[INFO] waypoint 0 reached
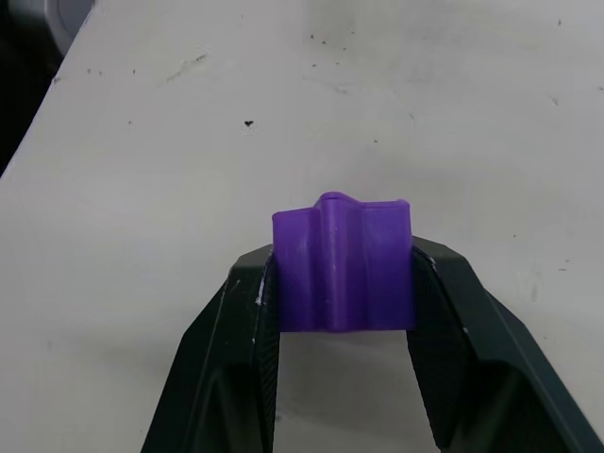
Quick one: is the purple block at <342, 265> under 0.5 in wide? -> No
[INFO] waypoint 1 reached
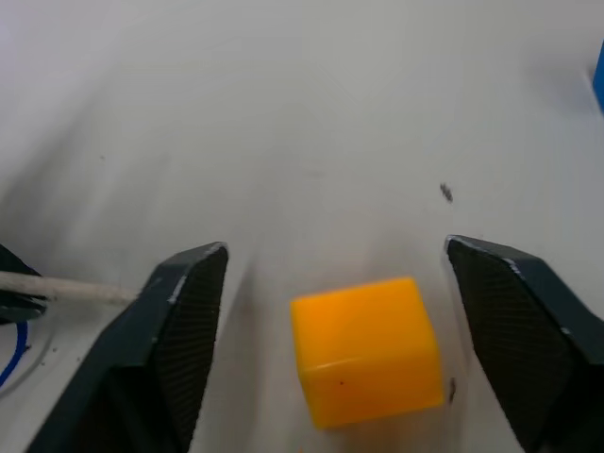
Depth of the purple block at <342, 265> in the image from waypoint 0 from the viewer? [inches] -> 3 in
